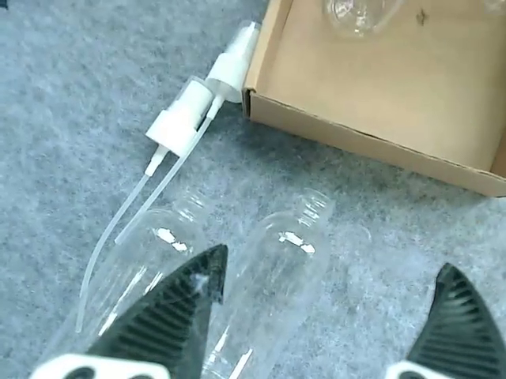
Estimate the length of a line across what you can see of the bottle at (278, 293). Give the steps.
Physical size: about 4.1 cm
Opposite edges: (239, 275), (308, 307)
Apparent size = sqrt((308 - 239)^2 + (307 - 275)^2) = 76 px
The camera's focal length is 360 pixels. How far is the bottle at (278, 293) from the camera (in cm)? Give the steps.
Distance from the camera = focal length * physical size / apparent size = 360 * 4.1 / 76 = 19.4 cm
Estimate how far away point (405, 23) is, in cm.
21.2
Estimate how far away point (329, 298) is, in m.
0.196
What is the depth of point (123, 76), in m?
0.206
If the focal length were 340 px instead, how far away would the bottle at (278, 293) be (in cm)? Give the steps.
Distance from the camera = focal length * physical size / apparent size = 340 * 4.1 / 76 = 18.3 cm
